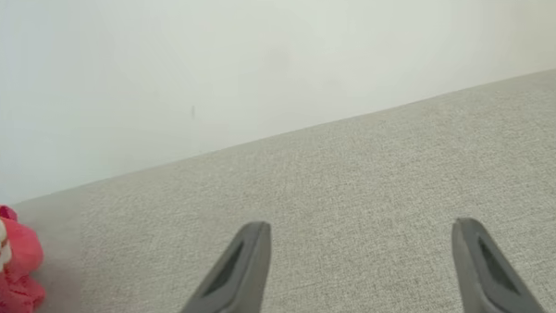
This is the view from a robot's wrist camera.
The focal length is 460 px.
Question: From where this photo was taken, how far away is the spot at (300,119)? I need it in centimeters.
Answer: 64 centimeters

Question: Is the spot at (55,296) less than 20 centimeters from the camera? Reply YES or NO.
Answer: NO

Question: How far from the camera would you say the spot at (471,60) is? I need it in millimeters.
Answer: 592 millimeters

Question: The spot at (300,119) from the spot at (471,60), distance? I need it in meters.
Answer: 0.24 meters

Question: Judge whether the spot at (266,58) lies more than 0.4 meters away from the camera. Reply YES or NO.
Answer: YES

